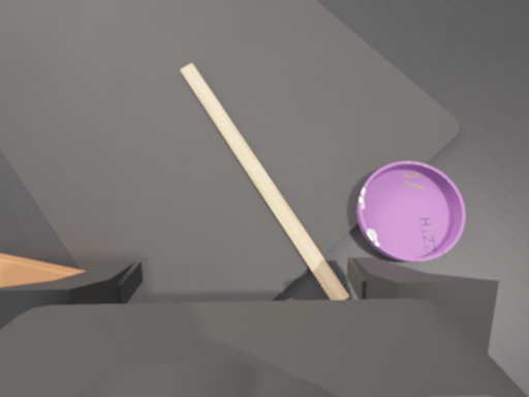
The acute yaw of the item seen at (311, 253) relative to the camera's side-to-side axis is 58 degrees.
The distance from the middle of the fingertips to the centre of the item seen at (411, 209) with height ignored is 8.8 centimetres.
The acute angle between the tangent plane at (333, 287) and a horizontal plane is 1 degree.
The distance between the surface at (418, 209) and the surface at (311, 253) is 6.2 centimetres.
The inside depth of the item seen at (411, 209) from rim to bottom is 0.8 centimetres.
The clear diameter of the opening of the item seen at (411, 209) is 4.9 centimetres.
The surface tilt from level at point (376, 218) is 0 degrees.
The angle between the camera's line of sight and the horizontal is 74 degrees.
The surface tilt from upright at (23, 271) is 89 degrees.
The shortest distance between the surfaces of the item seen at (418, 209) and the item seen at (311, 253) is 2.5 centimetres.
